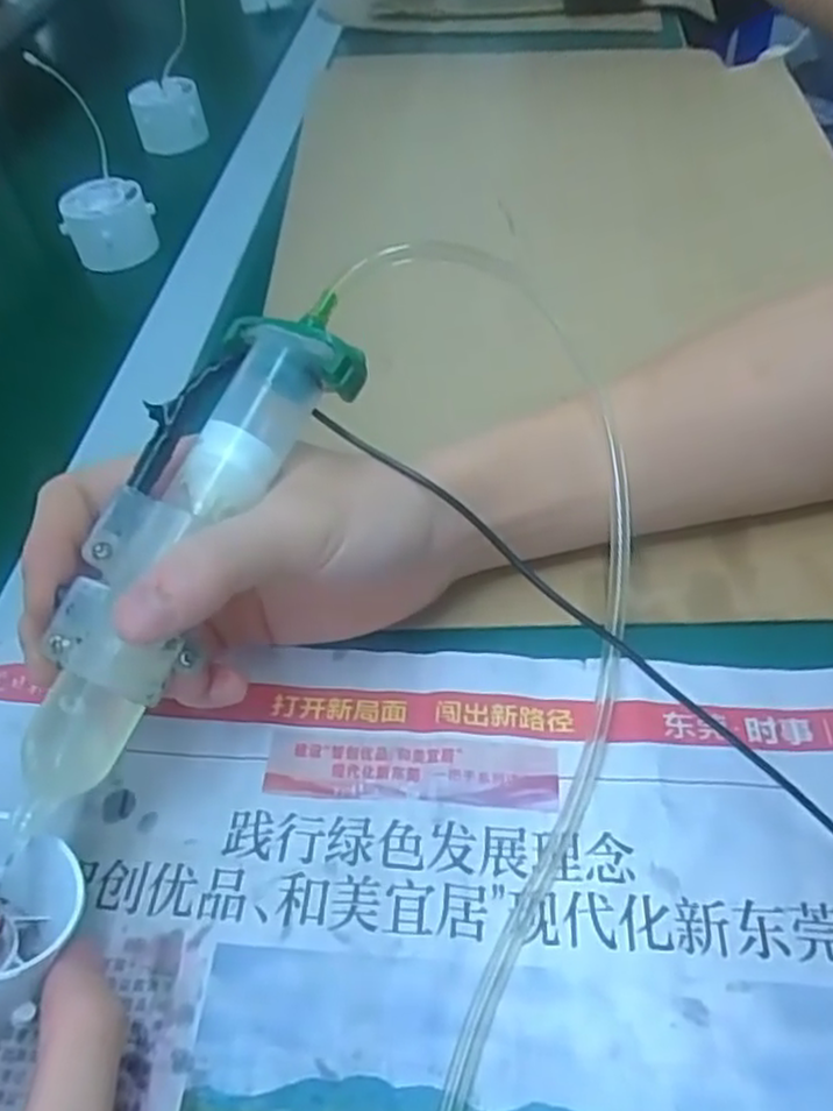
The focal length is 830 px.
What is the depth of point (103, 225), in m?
0.52
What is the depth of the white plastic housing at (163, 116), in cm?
65.0
